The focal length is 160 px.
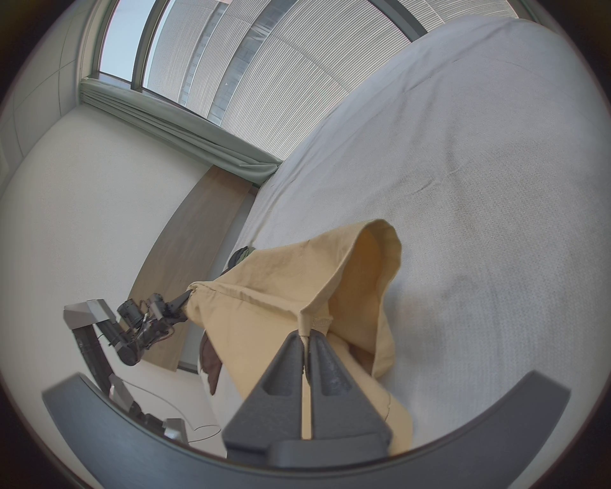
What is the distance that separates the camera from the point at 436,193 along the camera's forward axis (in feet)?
0.44

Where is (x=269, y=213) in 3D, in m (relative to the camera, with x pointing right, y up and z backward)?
(-0.143, 0.127, -0.655)

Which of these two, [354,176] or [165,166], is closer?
[354,176]

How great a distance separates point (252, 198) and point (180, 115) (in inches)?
35.37

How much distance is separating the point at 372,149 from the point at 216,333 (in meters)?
0.40

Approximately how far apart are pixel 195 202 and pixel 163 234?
32.7cm

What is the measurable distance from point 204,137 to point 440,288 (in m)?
1.50

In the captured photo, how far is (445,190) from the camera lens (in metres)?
0.12

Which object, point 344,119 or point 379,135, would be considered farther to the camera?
point 344,119

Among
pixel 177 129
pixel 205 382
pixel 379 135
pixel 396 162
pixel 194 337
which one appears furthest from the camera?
pixel 177 129

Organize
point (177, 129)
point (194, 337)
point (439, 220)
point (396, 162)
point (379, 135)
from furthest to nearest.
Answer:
point (177, 129)
point (194, 337)
point (379, 135)
point (396, 162)
point (439, 220)

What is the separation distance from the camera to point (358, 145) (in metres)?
0.32

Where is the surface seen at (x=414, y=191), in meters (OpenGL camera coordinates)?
(0.122, 0.060, -0.158)

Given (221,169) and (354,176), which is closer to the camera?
(354,176)

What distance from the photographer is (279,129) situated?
1058mm

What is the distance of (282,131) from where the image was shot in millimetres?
1067

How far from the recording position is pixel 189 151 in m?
1.04

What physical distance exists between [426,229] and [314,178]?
0.36 metres

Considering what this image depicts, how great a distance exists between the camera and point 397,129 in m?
0.23

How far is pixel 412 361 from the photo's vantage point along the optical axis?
0.10m

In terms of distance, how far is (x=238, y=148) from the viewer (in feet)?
3.60

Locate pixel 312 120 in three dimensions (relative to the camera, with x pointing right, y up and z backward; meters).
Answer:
(0.057, 0.870, -0.983)
